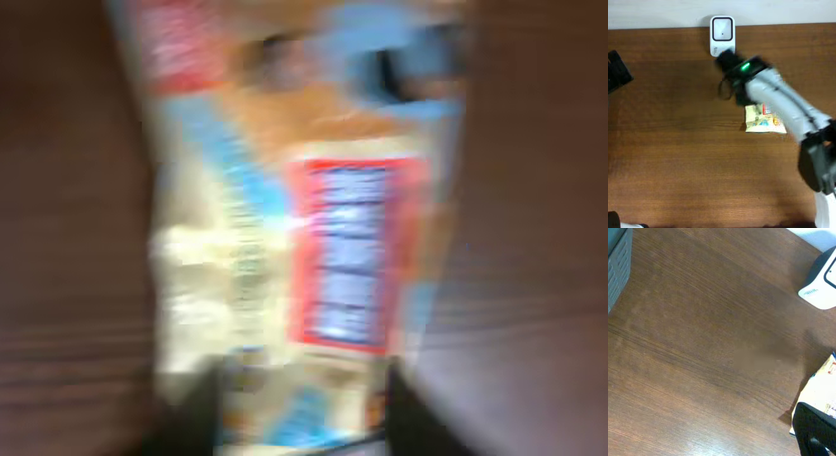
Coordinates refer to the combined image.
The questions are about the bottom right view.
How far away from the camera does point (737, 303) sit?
48.5 cm

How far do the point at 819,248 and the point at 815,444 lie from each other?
1.940 ft

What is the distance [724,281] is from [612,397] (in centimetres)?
34.9

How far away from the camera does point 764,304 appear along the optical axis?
508 millimetres

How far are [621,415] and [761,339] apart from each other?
35.1 centimetres

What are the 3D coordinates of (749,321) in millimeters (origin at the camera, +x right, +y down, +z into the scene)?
(62, -48, 494)

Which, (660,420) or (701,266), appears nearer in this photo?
(660,420)

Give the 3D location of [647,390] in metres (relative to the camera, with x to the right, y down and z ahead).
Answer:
(-0.155, 0.102, 0.411)

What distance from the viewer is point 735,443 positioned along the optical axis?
0.470 meters

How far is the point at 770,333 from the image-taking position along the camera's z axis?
0.510 metres

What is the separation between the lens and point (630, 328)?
15.94 inches

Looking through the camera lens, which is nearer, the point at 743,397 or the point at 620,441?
the point at 620,441

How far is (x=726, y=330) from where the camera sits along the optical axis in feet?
1.556

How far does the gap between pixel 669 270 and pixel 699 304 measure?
9.7 cm

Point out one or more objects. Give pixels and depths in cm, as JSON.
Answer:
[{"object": "bag", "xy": [833, 393], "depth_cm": 52.0}]

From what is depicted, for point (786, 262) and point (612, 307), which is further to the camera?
point (786, 262)

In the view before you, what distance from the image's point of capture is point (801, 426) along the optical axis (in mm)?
94

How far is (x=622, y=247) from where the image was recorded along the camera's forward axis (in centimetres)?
23.4
